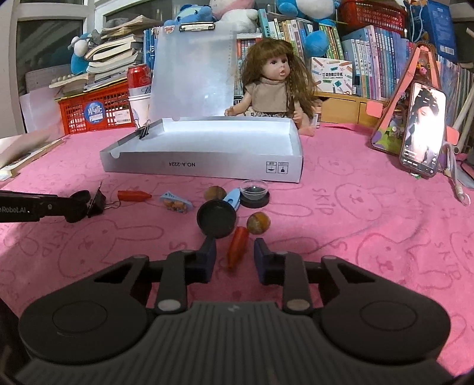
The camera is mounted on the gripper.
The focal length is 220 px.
Q: If a horizontal line sweeps down the photo from its top edge, which would it touch first, the brown ball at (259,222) or the doll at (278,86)?
[A] the doll
[B] the brown ball
A: [A]
Q: Which of the doll or the brown ball would a wiper moving upward from the image's bottom border reach sooner?
[A] the brown ball
[B] the doll
A: [A]
Q: Suppose both were swapped for identical balls at the same spots. Which ball would appear tinier, the doll or the brown ball?
[A] the brown ball
[B] the doll
A: [B]
